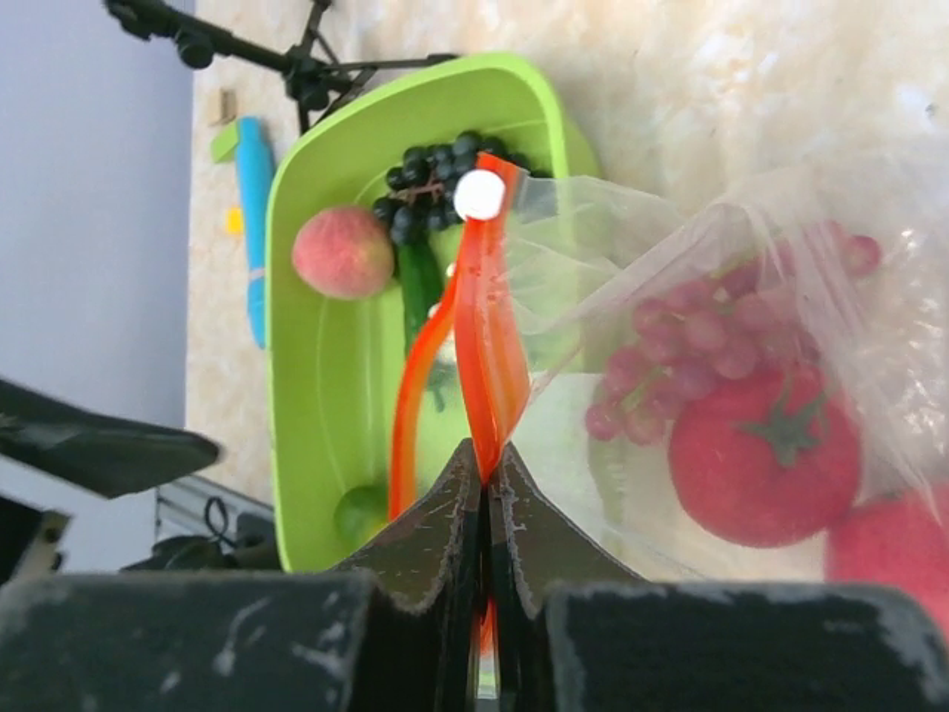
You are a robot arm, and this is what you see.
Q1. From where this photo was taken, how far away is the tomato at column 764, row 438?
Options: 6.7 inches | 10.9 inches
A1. 10.9 inches

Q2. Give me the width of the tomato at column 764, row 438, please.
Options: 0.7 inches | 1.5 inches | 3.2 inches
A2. 3.2 inches

